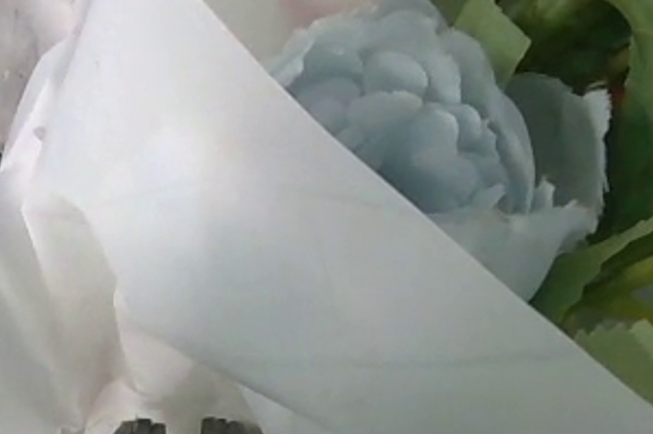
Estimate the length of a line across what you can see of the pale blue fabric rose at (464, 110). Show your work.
Physical size ≈ 4.3 cm
Edges: (352, 13), (594, 223)
Apparent size = sqrt((594 - 352)^2 + (223 - 13)^2) = 320 px
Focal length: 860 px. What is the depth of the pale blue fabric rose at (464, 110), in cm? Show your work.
Distance from the camera = focal length * physical size / apparent size = 860 * 4.3 / 320 = 11.6 cm
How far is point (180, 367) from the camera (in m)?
0.133
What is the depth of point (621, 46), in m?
0.125
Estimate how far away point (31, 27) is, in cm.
23.6
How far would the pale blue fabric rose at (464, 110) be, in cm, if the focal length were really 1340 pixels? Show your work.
Distance from the camera = focal length * physical size / apparent size = 1340 * 4.3 / 320 = 18.0 cm
